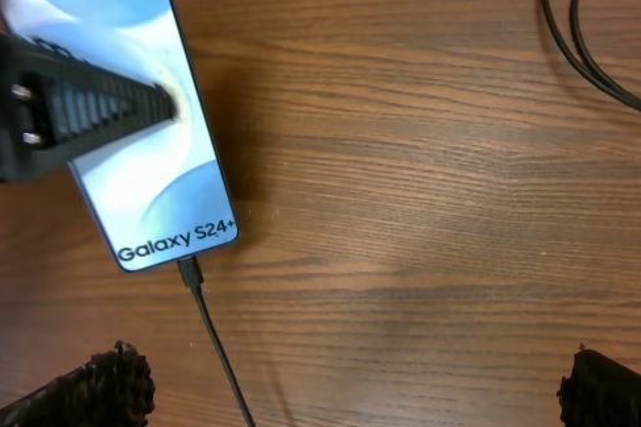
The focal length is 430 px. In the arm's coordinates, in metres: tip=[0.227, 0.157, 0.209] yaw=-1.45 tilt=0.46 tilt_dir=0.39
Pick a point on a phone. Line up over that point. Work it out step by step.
Phone: at (149, 177)
Where the gripper would land: (405, 265)
Error right in the image ≈ -0.142 m
Error up in the image ≈ 0.057 m
Image right, in the arm's axes = (cos(yaw), sin(yaw)) = (cos(-1.45), sin(-1.45)) = (0.121, -0.993)
Image up, in the arm's axes = (-sin(yaw), cos(yaw)) = (0.993, 0.121)
Move = error right * image right + error up * image up = -0.142 * (0.121, -0.993) + 0.057 * (0.993, 0.121) = (0.039, 0.148) m
Goal = tip + move = (0.227, 0.157) + (0.039, 0.148) = (0.266, 0.305) m
Length of the move = sqrt(0.039^2 + 0.148^2) = 0.153 m
Lined up already (within 0.02 m)? 0.153 >= 0.02, so no
